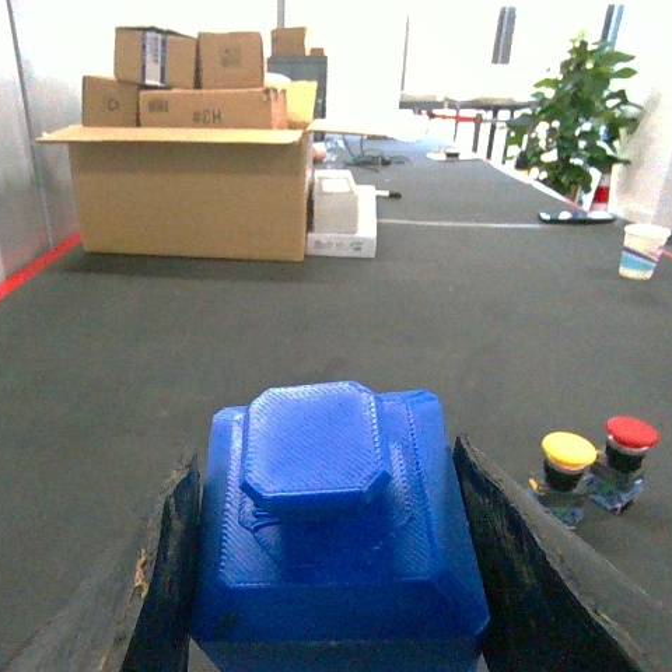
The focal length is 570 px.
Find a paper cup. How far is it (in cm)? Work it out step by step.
Location: (643, 252)
Edge pixels: (639, 279), (648, 224)
Span in pixels = sqrt((648 - 639)^2 + (279 - 224)^2) = 56 px
Physical span: about 10.1 cm
Depth = focal length * physical span / span in pixels = 570 * 10.1 / 56 = 102.8 cm
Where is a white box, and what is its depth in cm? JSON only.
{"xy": [343, 221], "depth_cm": 113.5}
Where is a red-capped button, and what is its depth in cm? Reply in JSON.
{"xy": [626, 461], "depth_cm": 47.3}
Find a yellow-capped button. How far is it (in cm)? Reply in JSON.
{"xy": [567, 472], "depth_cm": 44.6}
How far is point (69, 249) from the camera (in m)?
1.195
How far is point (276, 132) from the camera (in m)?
0.975
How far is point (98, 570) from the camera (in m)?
0.071
